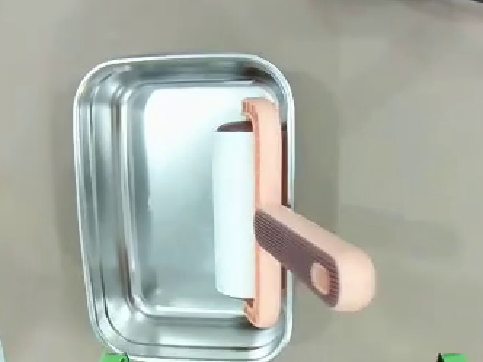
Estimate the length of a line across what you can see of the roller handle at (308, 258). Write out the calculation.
Actual size ~ 2.4 cm
Edge pixels: (296, 275), (329, 233)
Apparent size = sqrt((329 - 296)**2 + (275 - 233)**2) = 53 px
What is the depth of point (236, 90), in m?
0.329
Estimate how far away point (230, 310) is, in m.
0.362
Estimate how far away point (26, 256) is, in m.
0.364
